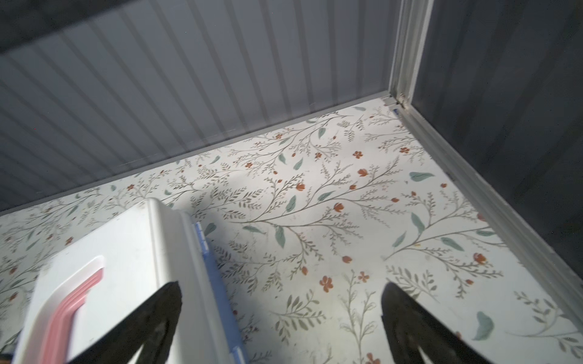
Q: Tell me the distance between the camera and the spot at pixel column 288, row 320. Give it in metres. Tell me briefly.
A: Maybe 0.243 m.
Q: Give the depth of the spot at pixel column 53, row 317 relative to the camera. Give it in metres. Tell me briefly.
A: It's 0.186 m away.
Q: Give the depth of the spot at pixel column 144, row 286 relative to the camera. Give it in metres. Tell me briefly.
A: It's 0.175 m away.
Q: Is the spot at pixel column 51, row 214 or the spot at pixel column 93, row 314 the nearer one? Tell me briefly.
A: The spot at pixel column 93, row 314 is closest.
